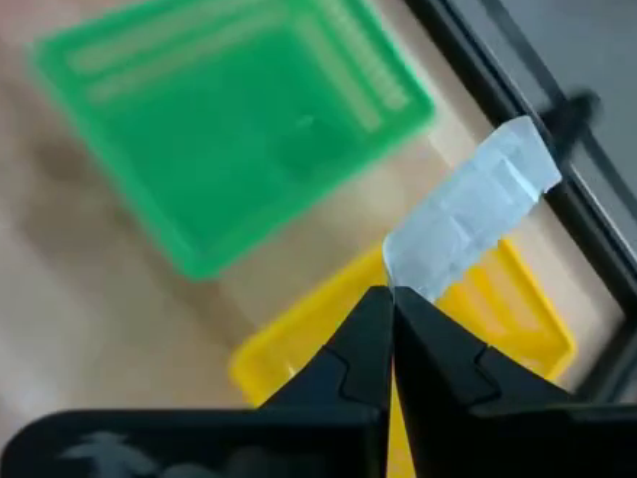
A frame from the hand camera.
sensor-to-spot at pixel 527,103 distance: 12 inches
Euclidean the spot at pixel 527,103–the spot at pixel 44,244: 12 inches
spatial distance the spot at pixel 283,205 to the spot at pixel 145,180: 3 inches
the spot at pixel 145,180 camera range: 10 inches
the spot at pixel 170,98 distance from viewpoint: 10 inches
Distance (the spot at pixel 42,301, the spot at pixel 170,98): 5 inches
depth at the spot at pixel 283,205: 8 inches
